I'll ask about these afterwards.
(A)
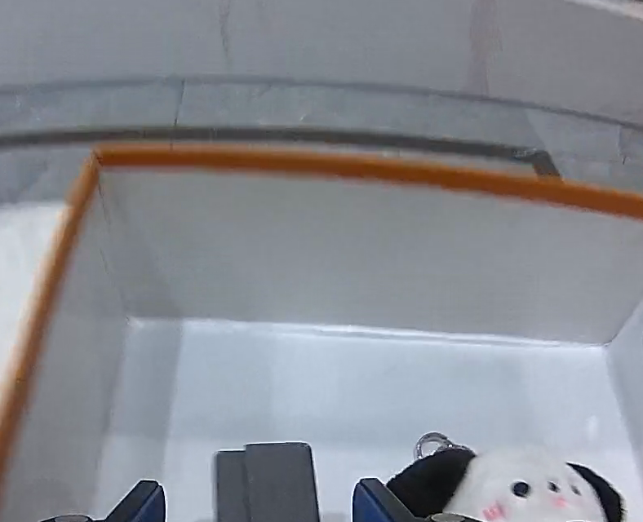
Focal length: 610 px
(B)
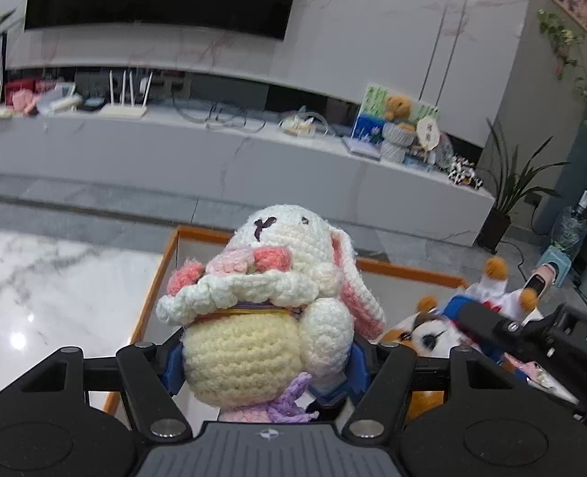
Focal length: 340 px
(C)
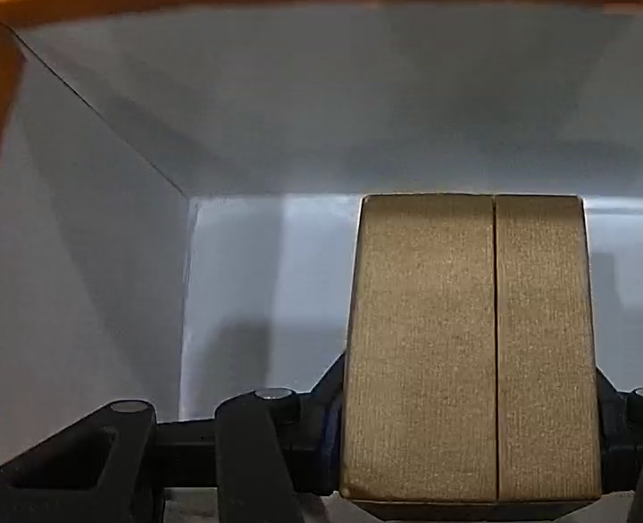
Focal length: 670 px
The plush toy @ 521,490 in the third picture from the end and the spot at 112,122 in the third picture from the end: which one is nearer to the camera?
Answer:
The plush toy @ 521,490 in the third picture from the end
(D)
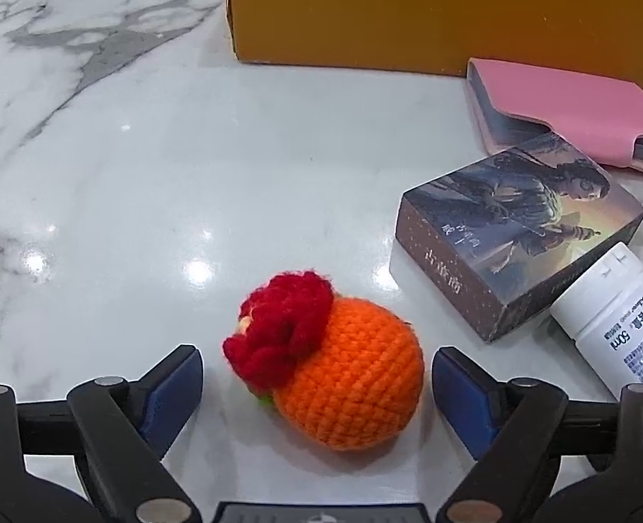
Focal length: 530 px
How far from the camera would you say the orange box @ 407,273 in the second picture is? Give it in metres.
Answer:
0.316 metres
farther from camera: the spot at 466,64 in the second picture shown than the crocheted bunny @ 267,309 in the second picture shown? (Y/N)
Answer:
Y
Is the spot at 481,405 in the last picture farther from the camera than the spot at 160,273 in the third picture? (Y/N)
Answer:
N
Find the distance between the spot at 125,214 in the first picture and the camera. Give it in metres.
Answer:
0.265 metres
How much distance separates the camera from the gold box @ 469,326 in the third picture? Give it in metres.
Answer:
0.108 metres
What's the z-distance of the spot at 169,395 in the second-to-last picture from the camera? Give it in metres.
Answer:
0.191 metres
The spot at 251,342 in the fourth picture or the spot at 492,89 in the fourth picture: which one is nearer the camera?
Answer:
The spot at 251,342 in the fourth picture
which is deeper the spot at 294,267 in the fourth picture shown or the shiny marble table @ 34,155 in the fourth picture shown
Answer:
The shiny marble table @ 34,155 in the fourth picture shown
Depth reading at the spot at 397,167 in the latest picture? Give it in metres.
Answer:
0.229 metres
